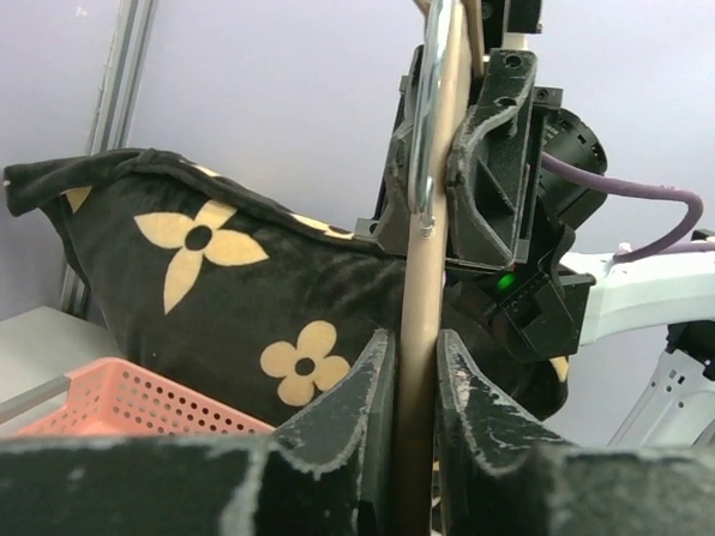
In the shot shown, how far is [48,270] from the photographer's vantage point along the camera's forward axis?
840 mm

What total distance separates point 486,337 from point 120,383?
16.81 inches

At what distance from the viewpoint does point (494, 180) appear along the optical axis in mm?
213

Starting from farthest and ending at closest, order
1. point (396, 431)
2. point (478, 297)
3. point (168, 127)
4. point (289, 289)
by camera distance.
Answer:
point (168, 127), point (289, 289), point (478, 297), point (396, 431)

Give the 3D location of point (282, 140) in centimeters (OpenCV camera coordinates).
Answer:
(-10.9, -18.9, 79.4)

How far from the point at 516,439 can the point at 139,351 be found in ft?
2.209

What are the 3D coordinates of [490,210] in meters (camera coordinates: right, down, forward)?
(0.057, -0.024, 0.216)

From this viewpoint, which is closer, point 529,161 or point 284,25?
point 529,161

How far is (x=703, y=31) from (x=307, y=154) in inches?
22.46

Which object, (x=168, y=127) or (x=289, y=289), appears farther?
(x=168, y=127)

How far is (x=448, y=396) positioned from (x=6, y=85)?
2.454ft

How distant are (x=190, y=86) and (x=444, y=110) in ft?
2.421

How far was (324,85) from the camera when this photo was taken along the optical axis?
0.764 m

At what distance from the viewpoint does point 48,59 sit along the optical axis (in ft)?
2.306

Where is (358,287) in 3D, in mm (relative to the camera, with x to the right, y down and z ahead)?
(2, 23, 608)

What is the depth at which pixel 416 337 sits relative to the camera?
0.439 feet

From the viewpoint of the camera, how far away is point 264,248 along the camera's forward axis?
2.054ft

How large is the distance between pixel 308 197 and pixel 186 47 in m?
0.277

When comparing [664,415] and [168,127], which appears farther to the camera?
[168,127]

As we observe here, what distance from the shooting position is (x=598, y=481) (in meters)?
0.032

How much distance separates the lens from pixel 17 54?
66.1 centimetres

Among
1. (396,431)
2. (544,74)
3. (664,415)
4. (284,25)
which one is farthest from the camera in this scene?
(284,25)

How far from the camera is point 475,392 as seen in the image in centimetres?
9.6
